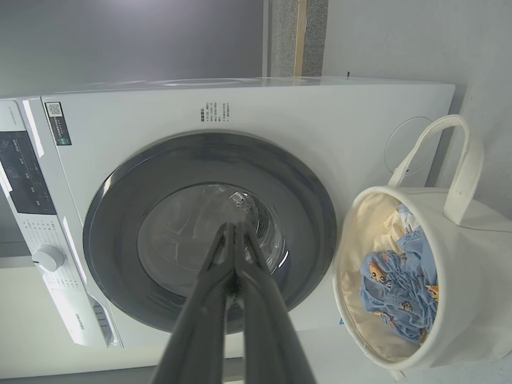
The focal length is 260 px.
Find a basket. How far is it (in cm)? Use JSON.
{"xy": [488, 298], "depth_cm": 31.6}
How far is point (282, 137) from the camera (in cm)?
44.3
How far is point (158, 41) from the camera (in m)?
1.215
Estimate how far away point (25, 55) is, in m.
1.153
